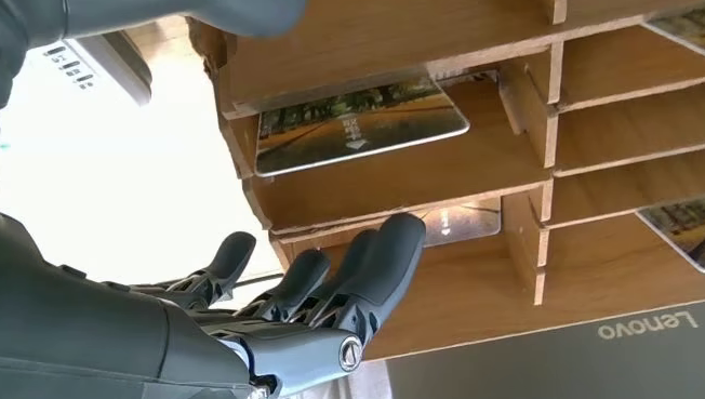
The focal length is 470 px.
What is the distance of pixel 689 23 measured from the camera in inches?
5.63

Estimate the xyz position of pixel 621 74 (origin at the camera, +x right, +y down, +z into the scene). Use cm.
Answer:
(9.2, -4.3, 17.0)

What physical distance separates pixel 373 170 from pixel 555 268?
0.376ft

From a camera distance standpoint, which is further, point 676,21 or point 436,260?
point 436,260

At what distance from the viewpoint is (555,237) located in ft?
0.816

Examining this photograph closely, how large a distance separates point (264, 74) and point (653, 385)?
323 mm

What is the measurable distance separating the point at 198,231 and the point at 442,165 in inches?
10.60

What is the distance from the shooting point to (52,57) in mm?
177

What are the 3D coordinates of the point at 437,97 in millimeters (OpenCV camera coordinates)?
(24, -29, 136)

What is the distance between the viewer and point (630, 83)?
16.6cm

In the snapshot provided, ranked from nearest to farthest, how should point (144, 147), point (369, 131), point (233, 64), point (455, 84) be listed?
point (369, 131) < point (233, 64) < point (455, 84) < point (144, 147)

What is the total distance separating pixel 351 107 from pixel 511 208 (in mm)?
120

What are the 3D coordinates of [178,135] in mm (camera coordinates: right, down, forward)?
(-109, -40, 284)

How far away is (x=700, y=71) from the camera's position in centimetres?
16.6

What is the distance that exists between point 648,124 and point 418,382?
0.760 ft

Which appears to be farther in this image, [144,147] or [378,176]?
[144,147]

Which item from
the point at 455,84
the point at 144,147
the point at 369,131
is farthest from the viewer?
the point at 144,147

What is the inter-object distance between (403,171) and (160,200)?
22.7cm

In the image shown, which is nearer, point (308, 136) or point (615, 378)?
point (308, 136)

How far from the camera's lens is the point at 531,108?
0.179 m

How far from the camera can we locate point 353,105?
5.61 inches

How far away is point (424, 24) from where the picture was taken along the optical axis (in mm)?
156

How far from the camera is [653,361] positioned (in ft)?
1.070
